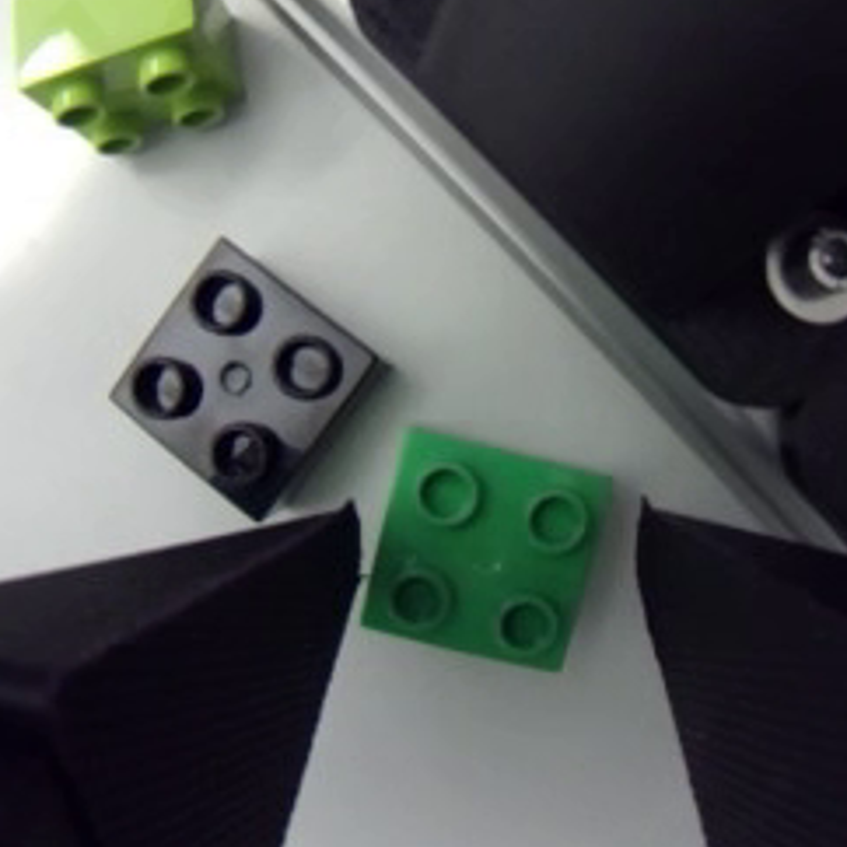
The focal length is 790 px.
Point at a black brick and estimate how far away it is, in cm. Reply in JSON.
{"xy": [243, 376], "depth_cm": 11.5}
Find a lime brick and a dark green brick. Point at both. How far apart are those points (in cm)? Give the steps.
Lime brick: pixel (124, 36), depth ≈ 10.7 cm
Dark green brick: pixel (484, 537), depth ≈ 11.3 cm
Offset across the image ≈ 9.3 cm
Depth offset = 11.3 - 10.7 = 0.6 cm
Total distance = sqrt(offset across the image^2 + depth offset^2) = sqrt(9.3^2 + 0.6^2) = 9.3 cm
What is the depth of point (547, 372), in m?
0.14
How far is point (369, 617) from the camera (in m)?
0.11
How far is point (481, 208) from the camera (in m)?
0.13
